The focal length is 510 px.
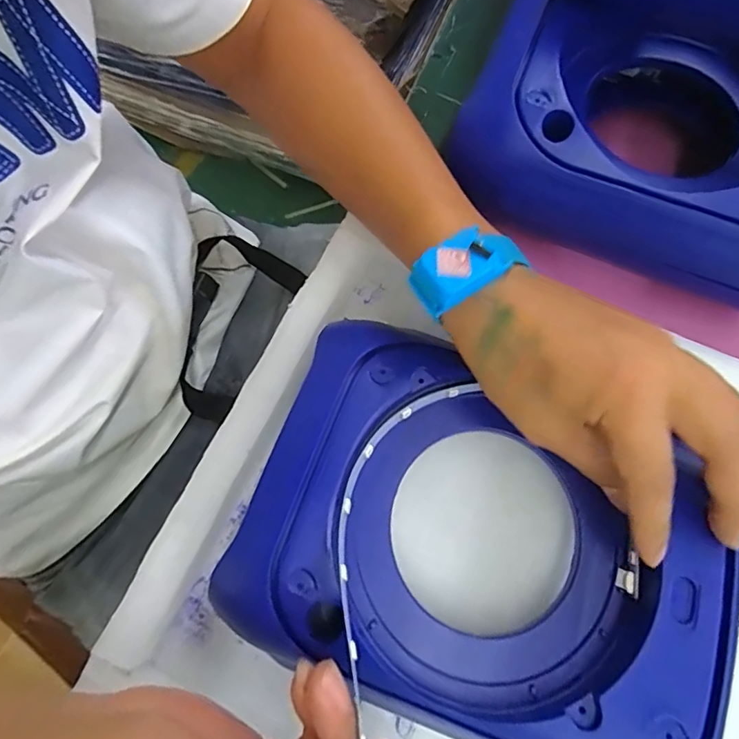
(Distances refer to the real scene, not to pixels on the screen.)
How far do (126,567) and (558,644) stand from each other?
1.053ft

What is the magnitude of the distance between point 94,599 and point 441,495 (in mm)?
305

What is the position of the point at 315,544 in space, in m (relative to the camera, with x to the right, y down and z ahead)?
(-0.022, 0.075, 0.245)

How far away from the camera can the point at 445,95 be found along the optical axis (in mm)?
385

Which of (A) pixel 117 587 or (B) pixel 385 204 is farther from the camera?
(A) pixel 117 587

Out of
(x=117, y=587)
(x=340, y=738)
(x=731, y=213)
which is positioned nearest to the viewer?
(x=340, y=738)

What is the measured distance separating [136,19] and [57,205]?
10.3 centimetres

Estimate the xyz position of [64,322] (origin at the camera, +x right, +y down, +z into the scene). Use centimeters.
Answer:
(-18.2, -3.2, 32.6)

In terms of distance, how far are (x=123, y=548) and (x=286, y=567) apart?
0.797 ft

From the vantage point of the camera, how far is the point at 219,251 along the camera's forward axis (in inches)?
18.17

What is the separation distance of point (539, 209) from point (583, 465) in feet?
0.492

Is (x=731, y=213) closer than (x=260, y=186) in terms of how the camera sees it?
Yes

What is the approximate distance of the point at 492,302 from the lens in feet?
0.743

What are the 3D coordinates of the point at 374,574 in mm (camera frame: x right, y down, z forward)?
(5, 95, 265)

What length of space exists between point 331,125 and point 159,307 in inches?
6.82

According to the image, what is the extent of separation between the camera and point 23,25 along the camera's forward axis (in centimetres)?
21.4

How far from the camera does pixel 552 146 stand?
0.833 feet

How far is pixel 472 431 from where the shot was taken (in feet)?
0.934

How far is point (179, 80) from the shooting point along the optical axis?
42.43 inches

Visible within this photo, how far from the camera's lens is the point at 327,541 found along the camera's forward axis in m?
0.244

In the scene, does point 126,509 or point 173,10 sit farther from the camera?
point 126,509

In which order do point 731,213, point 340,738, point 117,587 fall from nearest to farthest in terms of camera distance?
point 340,738, point 731,213, point 117,587

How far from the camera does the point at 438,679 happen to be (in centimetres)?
25.4
